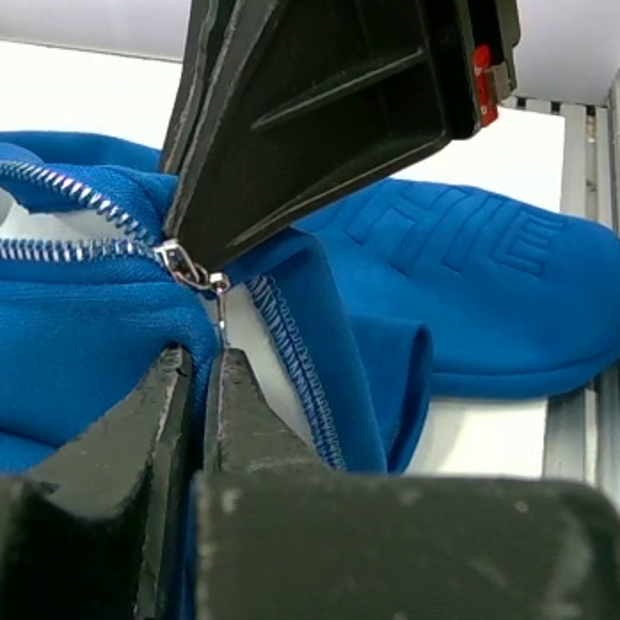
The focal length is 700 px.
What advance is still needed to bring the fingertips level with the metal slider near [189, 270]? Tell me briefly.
Around 15 mm forward.
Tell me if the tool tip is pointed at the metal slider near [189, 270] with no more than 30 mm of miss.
yes
